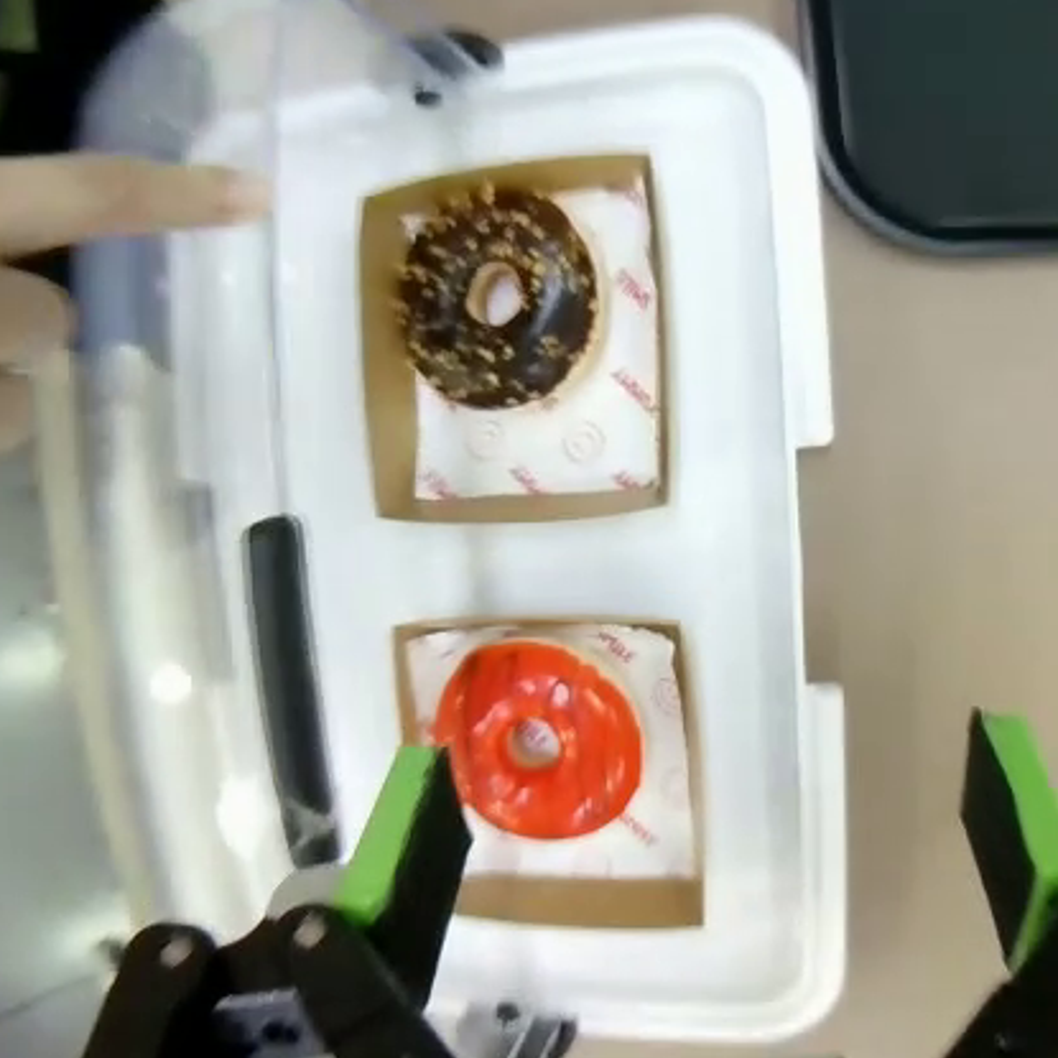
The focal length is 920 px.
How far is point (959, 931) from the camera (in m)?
0.40
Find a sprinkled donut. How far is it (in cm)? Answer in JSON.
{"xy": [495, 233], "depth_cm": 36.7}
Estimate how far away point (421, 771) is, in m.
0.13
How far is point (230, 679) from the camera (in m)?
0.24
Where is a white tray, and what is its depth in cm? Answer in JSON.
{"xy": [704, 93], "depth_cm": 37.9}
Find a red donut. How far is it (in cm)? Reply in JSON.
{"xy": [541, 730], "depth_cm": 40.2}
